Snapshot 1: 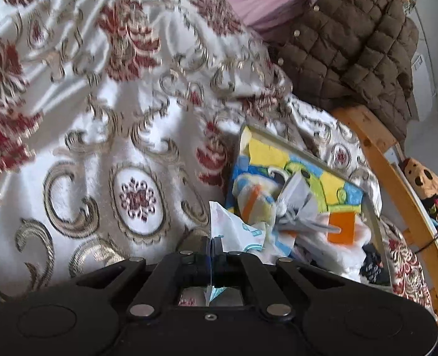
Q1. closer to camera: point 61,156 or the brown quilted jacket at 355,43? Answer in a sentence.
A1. Point 61,156 is closer.

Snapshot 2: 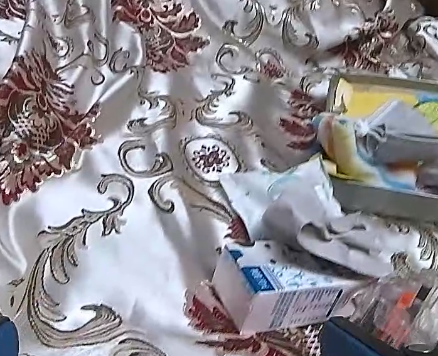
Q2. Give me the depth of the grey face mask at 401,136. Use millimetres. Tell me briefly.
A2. Estimated at 424 mm.

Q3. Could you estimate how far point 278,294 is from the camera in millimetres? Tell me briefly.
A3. Somewhere near 297 mm.

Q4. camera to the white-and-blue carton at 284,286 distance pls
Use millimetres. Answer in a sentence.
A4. It's about 302 mm away.

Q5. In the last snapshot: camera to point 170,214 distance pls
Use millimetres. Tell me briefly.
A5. Looks like 373 mm.

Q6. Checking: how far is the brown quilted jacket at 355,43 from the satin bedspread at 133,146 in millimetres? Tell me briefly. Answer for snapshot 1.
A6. Looks like 851 mm.

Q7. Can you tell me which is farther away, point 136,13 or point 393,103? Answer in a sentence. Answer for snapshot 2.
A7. Point 136,13, it's more distant.

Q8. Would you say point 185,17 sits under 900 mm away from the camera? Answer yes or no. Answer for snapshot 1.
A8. Yes

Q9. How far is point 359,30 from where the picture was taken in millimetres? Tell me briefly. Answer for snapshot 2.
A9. About 749 mm from the camera.

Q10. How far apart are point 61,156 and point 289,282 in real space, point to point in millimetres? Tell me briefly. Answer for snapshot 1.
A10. 204 mm

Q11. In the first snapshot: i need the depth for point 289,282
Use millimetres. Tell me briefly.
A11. 78 mm from the camera.

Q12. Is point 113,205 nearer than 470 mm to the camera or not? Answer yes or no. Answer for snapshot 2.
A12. Yes

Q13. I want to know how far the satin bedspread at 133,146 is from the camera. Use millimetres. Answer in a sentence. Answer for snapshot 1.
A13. The depth is 258 mm.

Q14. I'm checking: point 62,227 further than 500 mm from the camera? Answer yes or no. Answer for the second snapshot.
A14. No

